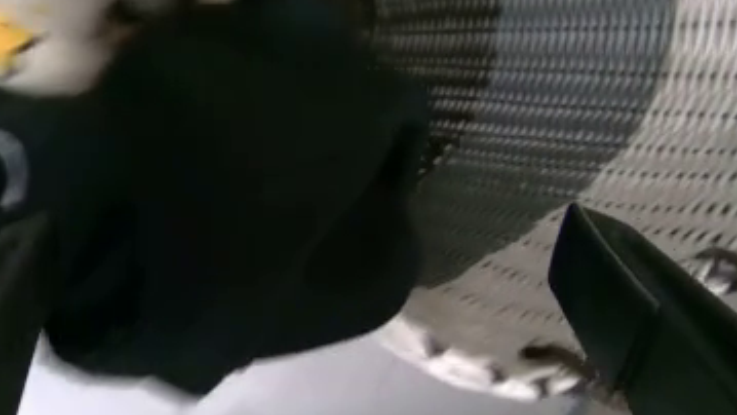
Prompt: How far apart, point to point, are the spot at [475, 46] and the spot at [35, 173]? Report lengths in centimeters.
Response: Approximately 54.8 cm

Prompt: How far apart, point to point, are the spot at [696, 198] and the spot at [407, 27]? Report lengths in centimeters.
Response: Approximately 32.4 cm

Prompt: How far apart, point to point, are the spot at [477, 202] and the spot at [354, 401]? Report lengths in centimeters.
Response: Approximately 37.8 cm

Prompt: Give me the depth of the spot at [407, 27]. Report lengths in centimeters.
Response: Approximately 67.7 cm

Prompt: At what distance from the camera does the spot at [696, 198] appear? Report lengths in centimeters.
Response: Approximately 46.2 cm

Prompt: Now determine: the spot at [354, 401] or the spot at [477, 202], which is farther from the camera?
Response: The spot at [354, 401]

Prompt: Say the depth of the spot at [35, 173]. Report lengths in centimeters.
Response: Approximately 16.8 cm

Prompt: Range to the spot at [577, 136]? Report lengths in centimeters.
Response: Approximately 57.5 cm

